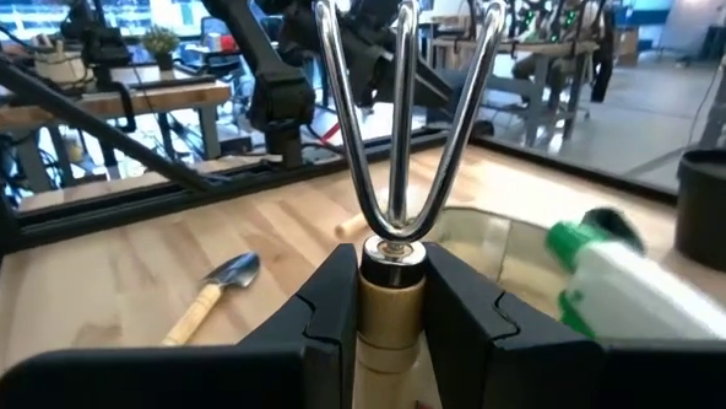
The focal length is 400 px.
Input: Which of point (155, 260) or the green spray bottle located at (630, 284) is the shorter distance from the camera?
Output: The green spray bottle located at (630, 284).
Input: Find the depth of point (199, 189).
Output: 54.0 centimetres.
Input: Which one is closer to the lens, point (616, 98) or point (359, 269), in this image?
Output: Point (359, 269).
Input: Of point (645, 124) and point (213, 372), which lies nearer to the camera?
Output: Point (213, 372).
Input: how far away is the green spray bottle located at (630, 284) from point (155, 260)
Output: 43.3 centimetres.
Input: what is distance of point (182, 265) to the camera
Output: 41.5 centimetres.
